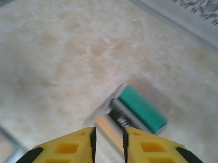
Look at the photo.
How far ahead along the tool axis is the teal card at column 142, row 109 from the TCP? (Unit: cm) 11.2 centimeters
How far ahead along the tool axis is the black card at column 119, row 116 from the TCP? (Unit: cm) 11.4 centimeters
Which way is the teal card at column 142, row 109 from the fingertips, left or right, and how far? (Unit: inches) right 2.2 inches
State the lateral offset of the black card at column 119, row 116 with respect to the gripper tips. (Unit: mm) right 18 millimeters
